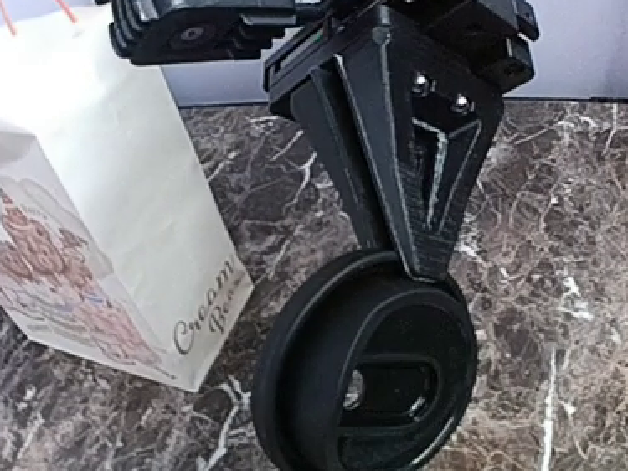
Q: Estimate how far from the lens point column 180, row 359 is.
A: 40.1cm
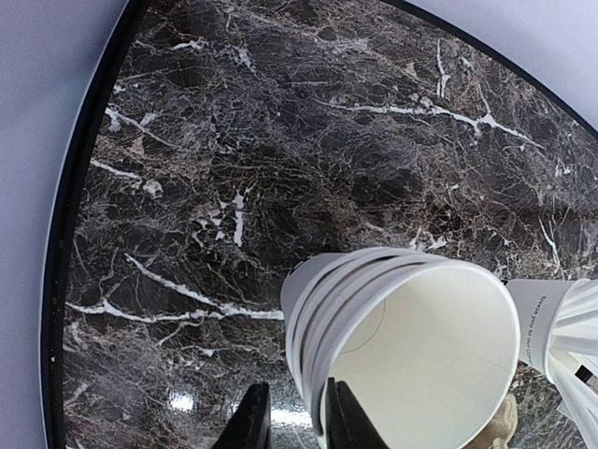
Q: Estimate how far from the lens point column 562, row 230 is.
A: 30.8cm
